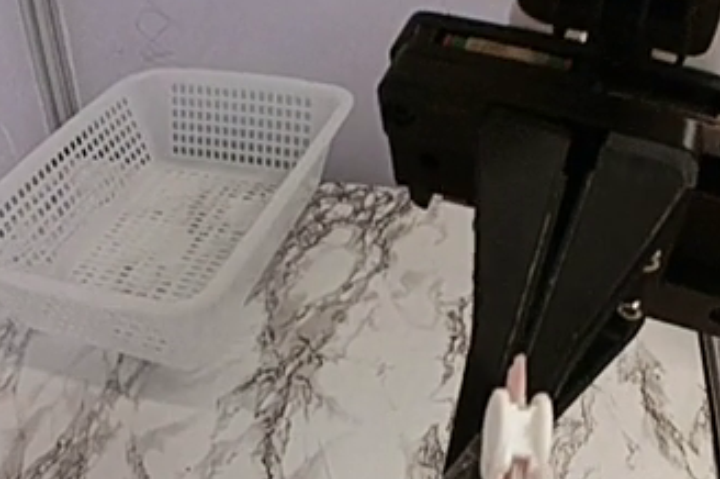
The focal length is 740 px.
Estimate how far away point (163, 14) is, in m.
0.717
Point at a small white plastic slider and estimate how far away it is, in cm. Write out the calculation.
Pixel: (519, 429)
Edges: (516, 361), (516, 460)
Apparent span = 460 − 361 = 99 px
Real span ≈ 1.7 cm
Distance = focal length × real span ÷ apparent span = 740 × 1.7 ÷ 99 = 12.7 cm
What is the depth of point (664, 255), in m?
0.161
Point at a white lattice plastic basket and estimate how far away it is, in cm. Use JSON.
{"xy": [128, 238], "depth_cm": 68.6}
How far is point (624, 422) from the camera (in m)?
0.548
